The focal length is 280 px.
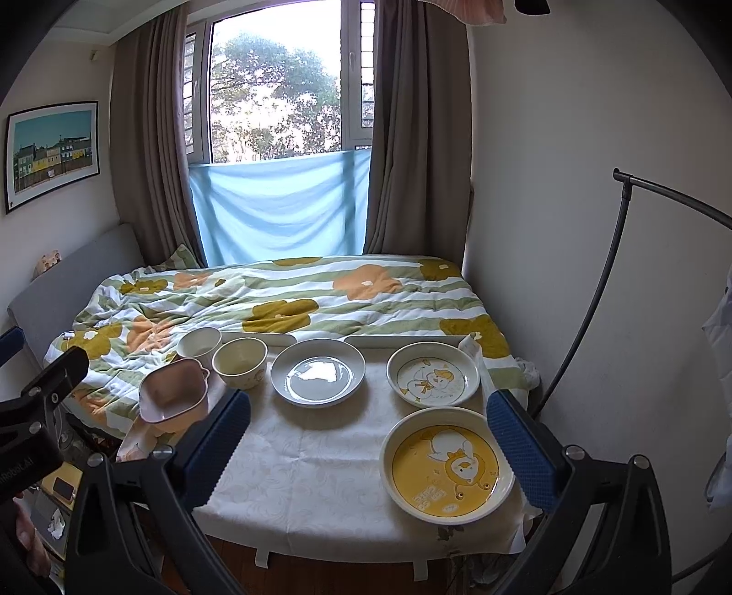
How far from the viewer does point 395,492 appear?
31.3 centimetres

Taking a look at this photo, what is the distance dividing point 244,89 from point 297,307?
1.42 meters

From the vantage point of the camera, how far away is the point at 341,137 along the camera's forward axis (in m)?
1.41

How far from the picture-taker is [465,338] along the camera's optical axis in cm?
55.1

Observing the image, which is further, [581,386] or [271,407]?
[581,386]

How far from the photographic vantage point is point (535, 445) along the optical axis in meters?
0.07

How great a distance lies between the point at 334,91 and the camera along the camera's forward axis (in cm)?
126.7

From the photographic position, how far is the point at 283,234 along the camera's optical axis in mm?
1656

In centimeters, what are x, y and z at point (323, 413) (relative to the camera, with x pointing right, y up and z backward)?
(-7.5, -17.4, -46.0)

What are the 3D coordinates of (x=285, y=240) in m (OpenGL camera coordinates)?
(-0.510, 0.453, -1.677)

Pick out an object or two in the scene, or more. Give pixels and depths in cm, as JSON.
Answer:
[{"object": "small duck plate", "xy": [433, 375], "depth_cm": 53.1}, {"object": "big yellow duck plate", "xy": [446, 465], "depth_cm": 35.7}, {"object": "table", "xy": [320, 485], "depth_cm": 34.1}]

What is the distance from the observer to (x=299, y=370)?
549mm

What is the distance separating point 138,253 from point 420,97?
192.4cm

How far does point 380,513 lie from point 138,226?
2.01 meters

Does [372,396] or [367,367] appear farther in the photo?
[367,367]

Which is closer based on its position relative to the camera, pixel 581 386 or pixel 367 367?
pixel 367 367

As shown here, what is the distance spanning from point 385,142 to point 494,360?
1174mm

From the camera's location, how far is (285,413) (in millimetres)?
456
